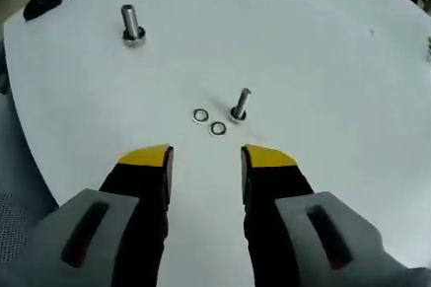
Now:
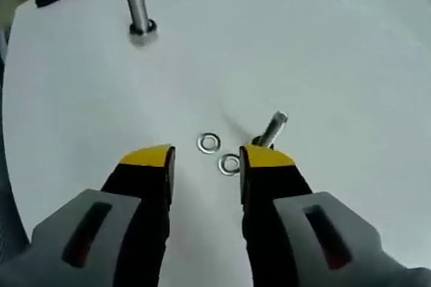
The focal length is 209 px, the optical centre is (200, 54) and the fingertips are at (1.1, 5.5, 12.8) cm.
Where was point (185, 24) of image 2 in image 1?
[167, 27]
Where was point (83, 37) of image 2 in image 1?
[80, 47]
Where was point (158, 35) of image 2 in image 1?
[146, 39]
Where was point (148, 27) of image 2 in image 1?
[139, 33]
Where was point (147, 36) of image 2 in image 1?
[138, 41]
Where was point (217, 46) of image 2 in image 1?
[195, 44]
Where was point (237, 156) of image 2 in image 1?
[221, 123]
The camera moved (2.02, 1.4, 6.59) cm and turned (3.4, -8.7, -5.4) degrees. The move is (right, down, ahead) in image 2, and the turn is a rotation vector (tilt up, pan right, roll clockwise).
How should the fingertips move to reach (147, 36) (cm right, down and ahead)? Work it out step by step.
In image 1: (138, 41)
Lens distortion: small
Without the rotation = (138, 41) rotated by (-3.4, 8.7, 5.4) degrees = (172, 50)
Shift in x = 172 − 147 = 25 px
Pixels from centre = 172 − 200 = -28 px
Depth = (focal length × move right − pixels from centre × move ahead) ÷ shift = (209 × 2.02 − (-28) × 6.59) ÷ 25 = (422.18 − (-184.52)) ÷ 25 = 606.7 ÷ 25 = 24.3 cm
Right of the camera = (x − centre x) × depth ÷ focal length = (147 − 200) × 24.3 ÷ 209 = -6.2 cm
Down from the camera = (y − centre y) × depth ÷ focal length = (36 − 54) × 24.3 ÷ 209 = -2.1 cm
From the fingertips = (right, down, depth) − fingertips = (-6.2, -2.1, 24.3) − (1.1, 5.5, 12.8) = (-7.3, -7.6, 11.5) cm
Would closing now pinch that exact spot? no
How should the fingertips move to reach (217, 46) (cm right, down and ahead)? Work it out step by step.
In image 1: (195, 44)
Lens distortion: small
Without the rotation = (195, 44) rotated by (-3.4, 8.7, 5.4) degrees = (227, 57)
Shift in y = 57 − 46 = 11 px
Pixels from centre = 57 − 54 = 3 px
Depth = (focal length × move down − pixels from centre × move ahead) ÷ shift = (209 × 1.4 − 3 × 6.59) ÷ 11 = (292.6 − 19.77) ÷ 11 = 272.83 ÷ 11 = 24.8 cm
Right of the camera = (x − centre x) × depth ÷ focal length = (217 − 200) × 24.8 ÷ 209 = 2.0 cm
Down from the camera = (y − centre y) × depth ÷ focal length = (46 − 54) × 24.8 ÷ 209 = -0.9 cm
From the fingertips = (right, down, depth) − fingertips = (2.0, -0.9, 24.8) − (1.1, 5.5, 12.8) = (0.9, -6.4, 12.0) cm
Would closing now pinch that exact spot? no
